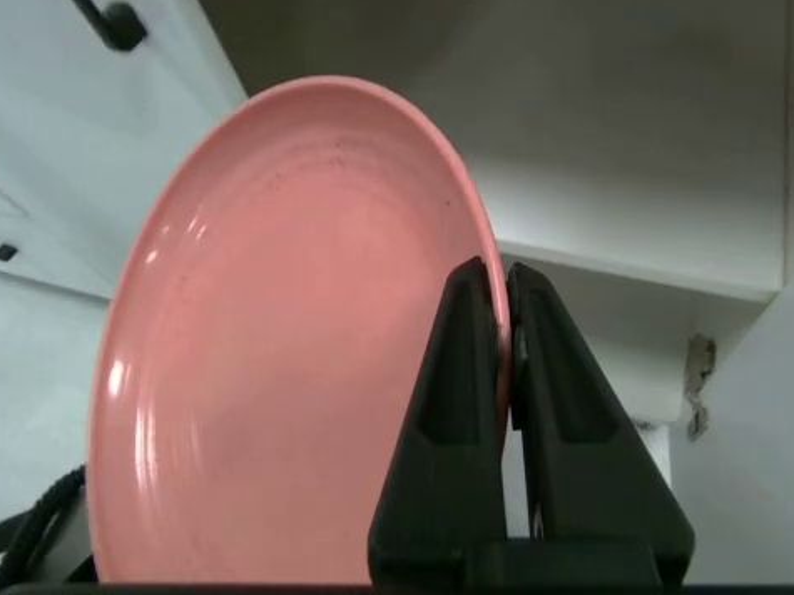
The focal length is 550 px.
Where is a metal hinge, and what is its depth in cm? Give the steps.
Location: (702, 345)
Edge pixels: (692, 440), (703, 337)
Apparent size = √((703 − 692)² + (440 − 337)²) = 104 px
Real size ≈ 9.9 cm
Distance from the camera = focal length × real size / apparent size = 550 × 9.9 / 104 = 52.4 cm
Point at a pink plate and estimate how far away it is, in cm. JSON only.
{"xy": [316, 224], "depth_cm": 16.8}
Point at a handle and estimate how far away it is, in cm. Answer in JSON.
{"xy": [116, 24], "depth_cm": 29.0}
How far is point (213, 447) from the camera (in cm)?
17.9
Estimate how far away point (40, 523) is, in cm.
53.5
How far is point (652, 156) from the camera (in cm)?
42.8
